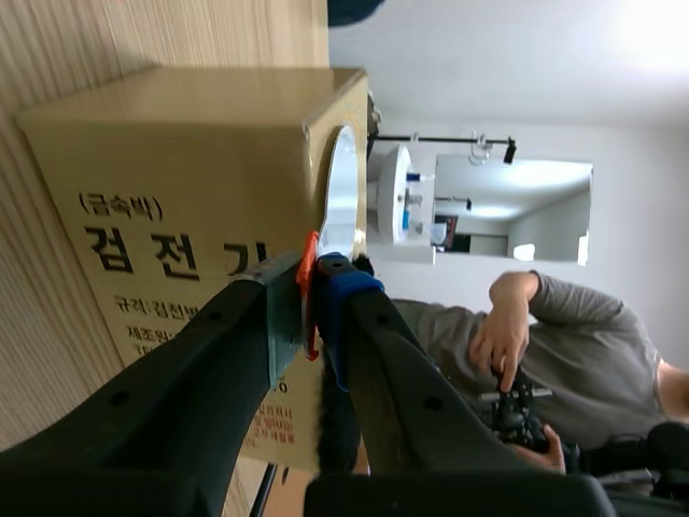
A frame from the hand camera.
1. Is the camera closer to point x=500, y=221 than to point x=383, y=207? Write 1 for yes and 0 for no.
0
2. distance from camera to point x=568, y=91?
6.8 ft.
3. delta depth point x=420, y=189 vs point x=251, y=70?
7.7 ft.
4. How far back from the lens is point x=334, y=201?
0.5 ft.
